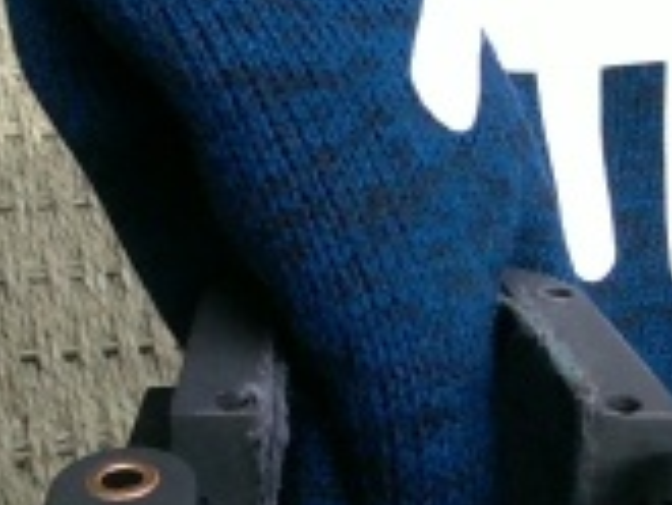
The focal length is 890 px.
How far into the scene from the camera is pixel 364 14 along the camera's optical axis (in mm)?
92

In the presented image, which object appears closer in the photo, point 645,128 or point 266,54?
point 266,54

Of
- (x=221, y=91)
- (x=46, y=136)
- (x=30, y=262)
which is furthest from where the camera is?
(x=46, y=136)

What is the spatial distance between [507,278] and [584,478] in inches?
1.18

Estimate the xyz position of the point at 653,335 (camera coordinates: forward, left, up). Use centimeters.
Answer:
(13.1, -4.7, -1.2)

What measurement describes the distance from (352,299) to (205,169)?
19mm

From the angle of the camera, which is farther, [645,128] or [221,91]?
[645,128]

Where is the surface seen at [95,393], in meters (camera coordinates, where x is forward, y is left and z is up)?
(0.235, 0.065, -0.038)

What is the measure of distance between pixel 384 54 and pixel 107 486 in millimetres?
50

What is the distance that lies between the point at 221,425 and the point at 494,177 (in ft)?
0.134

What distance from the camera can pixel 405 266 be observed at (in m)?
0.087

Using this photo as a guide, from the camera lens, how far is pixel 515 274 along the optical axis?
100 mm

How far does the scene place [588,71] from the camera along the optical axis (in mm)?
141

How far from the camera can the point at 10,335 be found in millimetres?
235

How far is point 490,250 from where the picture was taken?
0.308 ft

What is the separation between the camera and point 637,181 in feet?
0.467

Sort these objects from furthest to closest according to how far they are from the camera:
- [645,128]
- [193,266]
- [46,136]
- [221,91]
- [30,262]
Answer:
[46,136], [30,262], [645,128], [193,266], [221,91]

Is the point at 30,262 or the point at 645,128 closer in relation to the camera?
the point at 645,128

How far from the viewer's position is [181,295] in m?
0.112

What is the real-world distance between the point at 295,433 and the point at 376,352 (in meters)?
0.012

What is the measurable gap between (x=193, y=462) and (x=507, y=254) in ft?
0.140

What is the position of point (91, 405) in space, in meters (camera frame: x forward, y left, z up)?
(0.232, 0.065, -0.041)

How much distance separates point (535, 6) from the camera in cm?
13.8
